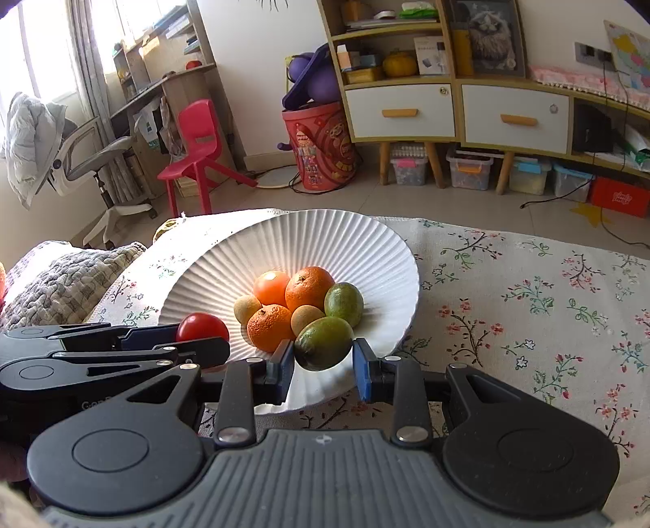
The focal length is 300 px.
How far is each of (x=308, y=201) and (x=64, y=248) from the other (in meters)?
0.89

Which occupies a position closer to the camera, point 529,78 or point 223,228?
point 223,228

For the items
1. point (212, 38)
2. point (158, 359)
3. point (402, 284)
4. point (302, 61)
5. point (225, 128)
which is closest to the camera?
point (158, 359)

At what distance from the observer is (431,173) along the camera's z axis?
3.516 feet

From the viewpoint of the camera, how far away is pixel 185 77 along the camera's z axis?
1.20 meters

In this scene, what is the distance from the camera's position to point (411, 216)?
945mm

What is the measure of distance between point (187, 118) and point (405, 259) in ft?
4.62

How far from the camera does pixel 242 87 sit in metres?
1.31

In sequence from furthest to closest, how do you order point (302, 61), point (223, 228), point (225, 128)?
point (225, 128), point (302, 61), point (223, 228)

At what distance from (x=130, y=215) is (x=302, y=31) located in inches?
59.00

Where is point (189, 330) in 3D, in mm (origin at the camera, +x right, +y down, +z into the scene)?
(-88, 36, 185)

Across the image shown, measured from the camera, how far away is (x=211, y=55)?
4.039ft

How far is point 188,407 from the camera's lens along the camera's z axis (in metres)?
0.07

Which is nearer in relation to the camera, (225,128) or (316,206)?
(316,206)

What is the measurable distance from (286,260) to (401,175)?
920mm

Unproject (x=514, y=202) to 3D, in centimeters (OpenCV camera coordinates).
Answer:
(65.7, -25.5, 86.7)

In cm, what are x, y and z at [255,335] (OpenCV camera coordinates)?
(-4.8, 4.3, 21.0)

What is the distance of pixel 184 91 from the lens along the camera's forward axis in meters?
1.23

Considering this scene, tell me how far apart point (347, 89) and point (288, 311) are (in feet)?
3.06

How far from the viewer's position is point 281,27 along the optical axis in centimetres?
99.5

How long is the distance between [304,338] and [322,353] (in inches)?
0.45

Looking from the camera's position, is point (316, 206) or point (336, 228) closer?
point (336, 228)

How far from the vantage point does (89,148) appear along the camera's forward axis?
4.554 ft
